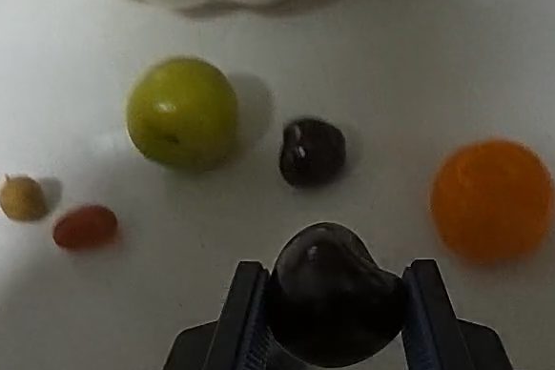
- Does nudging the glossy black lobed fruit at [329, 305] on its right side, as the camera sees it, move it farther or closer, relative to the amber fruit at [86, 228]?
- closer
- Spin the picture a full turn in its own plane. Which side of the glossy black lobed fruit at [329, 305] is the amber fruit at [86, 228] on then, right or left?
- left
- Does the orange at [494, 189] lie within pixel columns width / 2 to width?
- yes
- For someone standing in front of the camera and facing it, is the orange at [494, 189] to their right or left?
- left
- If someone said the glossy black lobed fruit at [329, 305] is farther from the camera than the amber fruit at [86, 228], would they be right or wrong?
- wrong
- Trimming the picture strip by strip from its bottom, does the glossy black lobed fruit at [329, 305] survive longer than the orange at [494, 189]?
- no
